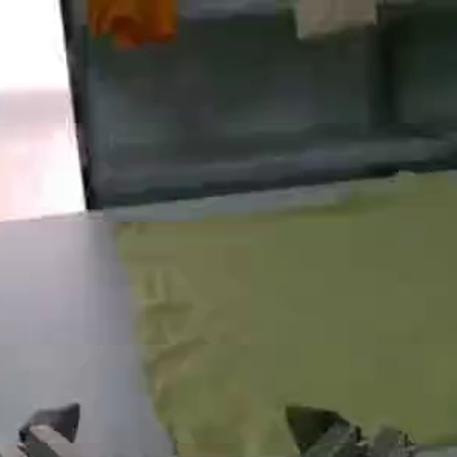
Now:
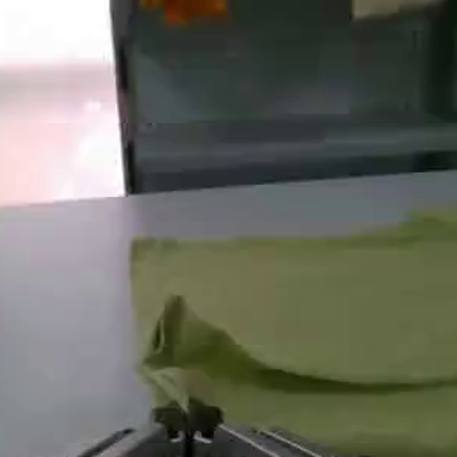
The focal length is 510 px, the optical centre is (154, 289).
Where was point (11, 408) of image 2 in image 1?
out of view
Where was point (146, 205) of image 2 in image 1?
[97, 220]
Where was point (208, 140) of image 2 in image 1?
[165, 160]
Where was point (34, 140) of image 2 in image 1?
out of view
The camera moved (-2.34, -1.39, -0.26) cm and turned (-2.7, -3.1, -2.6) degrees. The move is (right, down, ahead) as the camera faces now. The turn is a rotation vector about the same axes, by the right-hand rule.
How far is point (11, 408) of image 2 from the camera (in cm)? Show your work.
In image 1: out of view, so can't triangulate
Depth ≈ 28.5 cm
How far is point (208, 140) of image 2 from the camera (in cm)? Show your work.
In image 1: (165, 160)
Lens distortion: small
Corrected for the turn = (165, 160) rotated by (2.7, 3.1, 2.6) degrees = (199, 135)
Shift in x = 199 - 208 = -9 px, too small to triangulate
Depth ≈ 130.0 cm
